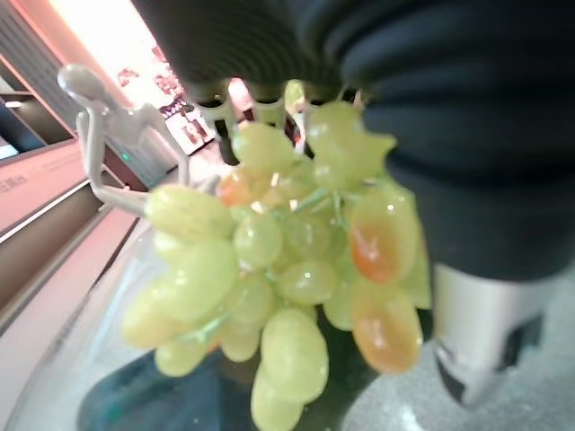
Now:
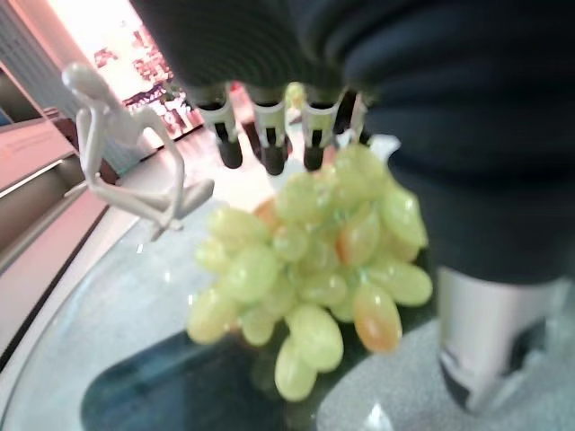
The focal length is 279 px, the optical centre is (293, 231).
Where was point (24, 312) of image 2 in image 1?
[63, 322]
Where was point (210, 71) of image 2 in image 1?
on the gripper
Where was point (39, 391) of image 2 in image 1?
[37, 405]
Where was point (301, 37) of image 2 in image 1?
on the gripper
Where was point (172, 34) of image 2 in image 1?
on the gripper
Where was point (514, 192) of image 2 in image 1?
on the gripper
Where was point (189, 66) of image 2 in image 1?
on the gripper
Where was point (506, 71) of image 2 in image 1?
on the gripper
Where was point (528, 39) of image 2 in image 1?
on the gripper
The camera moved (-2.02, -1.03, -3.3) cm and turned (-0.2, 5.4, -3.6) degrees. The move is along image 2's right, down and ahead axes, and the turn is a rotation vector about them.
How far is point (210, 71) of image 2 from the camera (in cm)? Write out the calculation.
In image 1: it moves with the camera, so can't triangulate
Depth ≈ 7.9 cm
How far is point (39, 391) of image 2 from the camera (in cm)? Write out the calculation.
In image 1: (37, 405)
Lens distortion: small
Without the rotation = (37, 405) rotated by (0.2, -5.4, 3.6) degrees = (-28, 402)
Disparity in x = -28 − 39 = -67 px
Pixels from centre = -28 − 293 = -321 px
Depth = (focal length × move right − pixels from centre × move ahead) ÷ disparity = (279 × (-2.02) − (-321) × (-3.3)) ÷ (-67) = (-563.58 − 1059.3) ÷ (-67) = -1622.88 ÷ (-67) = 24.2 cm
